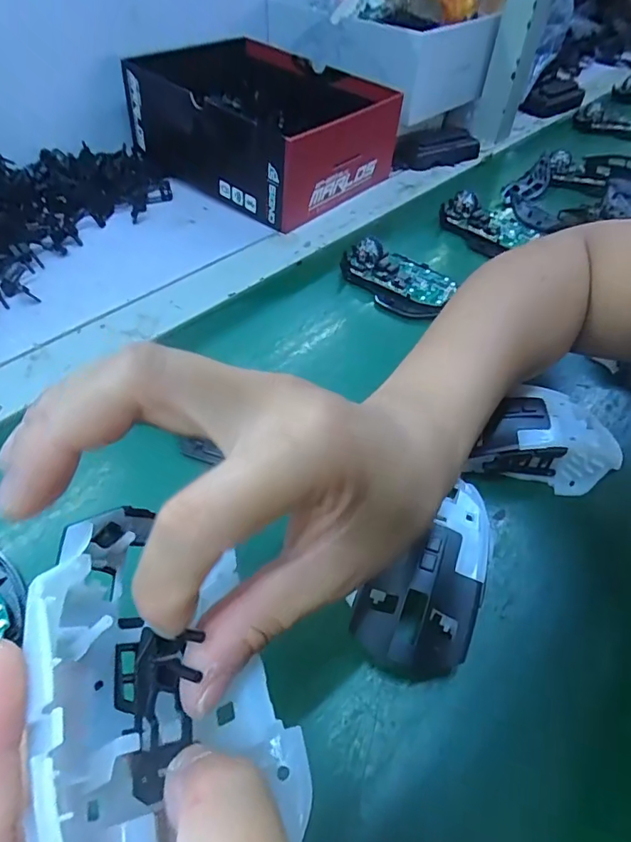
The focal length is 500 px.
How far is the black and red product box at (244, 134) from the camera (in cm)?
57.2
